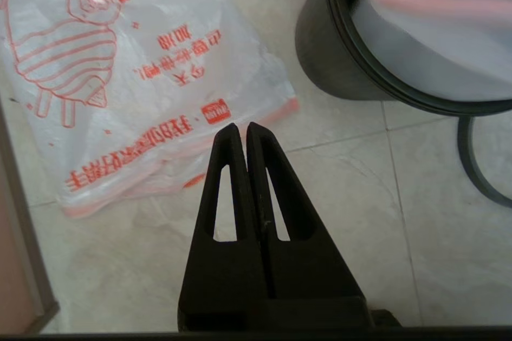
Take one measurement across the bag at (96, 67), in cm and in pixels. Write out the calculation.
Real size ≈ 32.8 cm
Endpoints: (19, 101), (234, 7)
Size in pixels = √((234 − 19)² + (101 − 7)²) = 235 px
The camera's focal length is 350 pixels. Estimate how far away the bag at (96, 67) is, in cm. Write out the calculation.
Depth = focal length × real size ÷ size in pixels = 350 × 32.8 ÷ 235 = 48.9 cm
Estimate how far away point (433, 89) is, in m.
0.277
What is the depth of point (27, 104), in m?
0.475
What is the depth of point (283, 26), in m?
0.554
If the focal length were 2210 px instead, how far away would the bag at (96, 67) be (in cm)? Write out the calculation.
Depth = focal length × real size ÷ size in pixels = 2210 × 32.8 ÷ 235 = 308.5 cm
